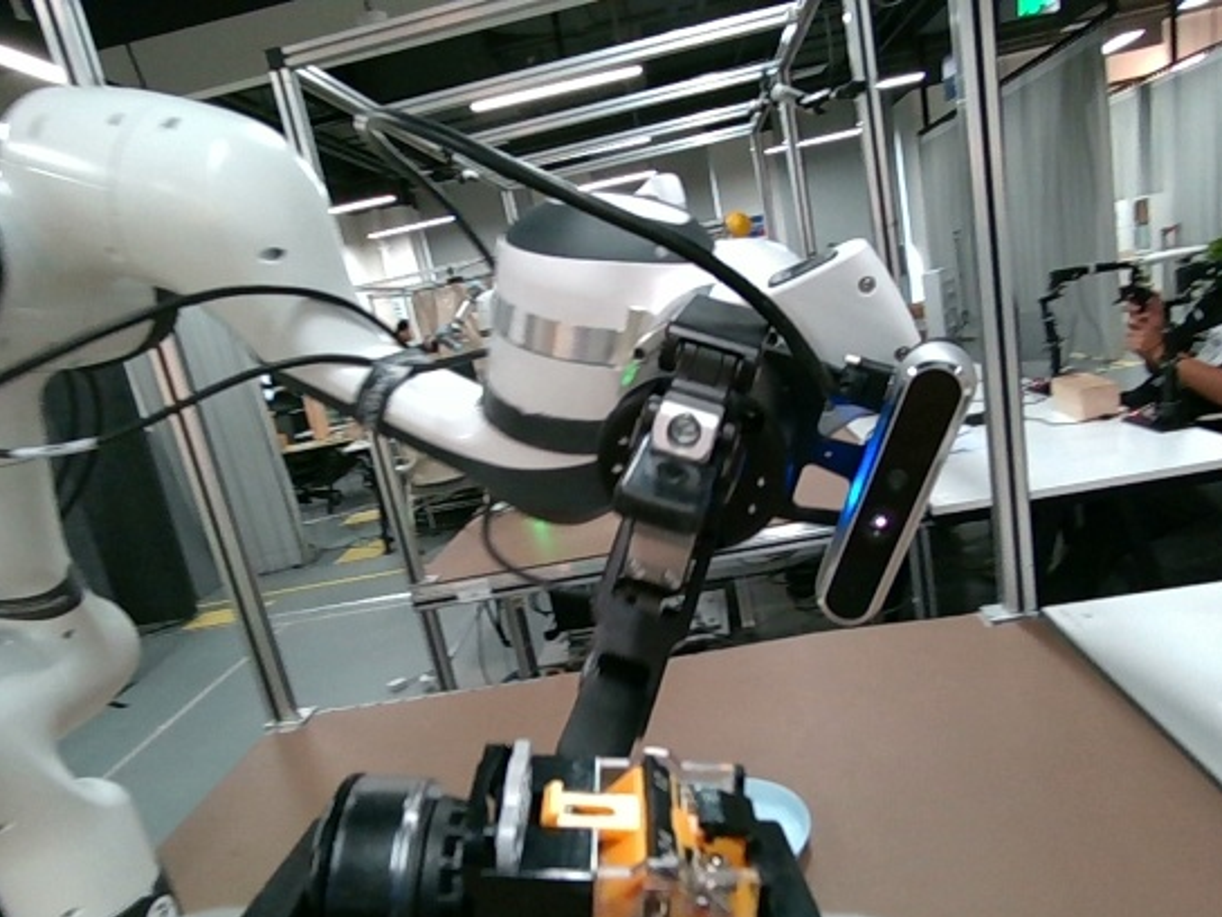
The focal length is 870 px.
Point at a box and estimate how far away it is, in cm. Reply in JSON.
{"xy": [1079, 394], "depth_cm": 245.8}
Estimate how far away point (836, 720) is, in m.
1.088
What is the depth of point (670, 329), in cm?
32.5
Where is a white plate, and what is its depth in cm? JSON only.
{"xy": [778, 803], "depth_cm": 91.3}
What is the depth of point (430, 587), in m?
2.060
